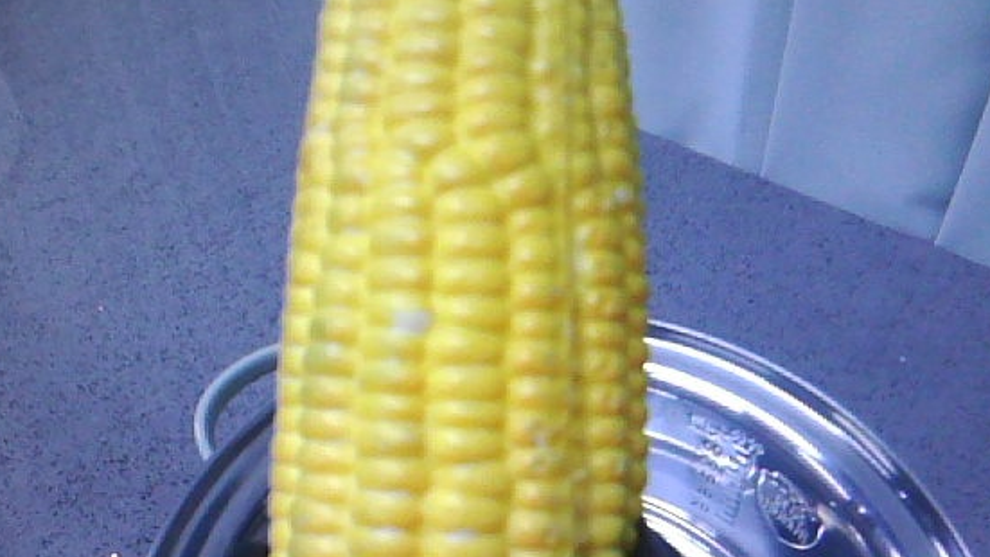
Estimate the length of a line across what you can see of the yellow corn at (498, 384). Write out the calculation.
Real size ≈ 4.2 cm
Endpoints: (281, 382), (644, 386)
Apparent size = √((644 - 281)² + (386 - 382)²) = 363 px
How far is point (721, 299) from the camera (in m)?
0.52
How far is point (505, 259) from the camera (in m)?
0.09
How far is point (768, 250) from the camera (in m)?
0.55
